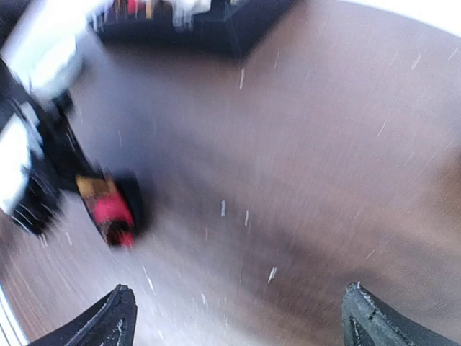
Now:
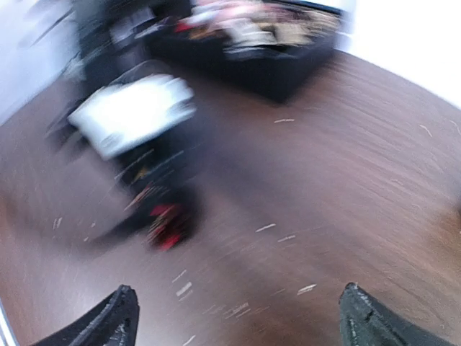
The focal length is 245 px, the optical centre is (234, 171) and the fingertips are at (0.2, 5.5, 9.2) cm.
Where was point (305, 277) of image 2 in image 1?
[271, 261]
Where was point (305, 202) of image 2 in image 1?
[271, 172]
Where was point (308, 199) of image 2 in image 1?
[274, 169]
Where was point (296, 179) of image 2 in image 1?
[260, 147]
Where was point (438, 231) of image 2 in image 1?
[437, 187]
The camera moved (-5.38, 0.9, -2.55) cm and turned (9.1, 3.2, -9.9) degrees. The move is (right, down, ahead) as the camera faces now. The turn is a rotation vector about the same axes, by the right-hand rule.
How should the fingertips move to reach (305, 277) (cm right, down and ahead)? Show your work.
In image 1: (271, 261)
Lens distortion: too large to triangulate
Depth by eye ≈ 18.5 cm
Right of the camera ≈ 6.0 cm
Down from the camera ≈ 8.8 cm
Offset = (right, down, depth) − fingertips = (6.0, 8.8, 18.5) − (0.2, 5.5, 9.2) = (5.8, 3.3, 9.3) cm
Between the fingers? no
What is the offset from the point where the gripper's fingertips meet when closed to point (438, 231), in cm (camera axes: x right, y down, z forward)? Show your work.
In image 1: (437, 187)
Lens distortion: too large to triangulate
Depth by eye ≈ 19.4 cm
Right of the camera ≈ 22.0 cm
Down from the camera ≈ 6.4 cm
Offset = (right, down, depth) − fingertips = (22.0, 6.4, 19.4) − (0.2, 5.5, 9.2) = (21.8, 0.9, 10.2) cm
Between the fingers? no
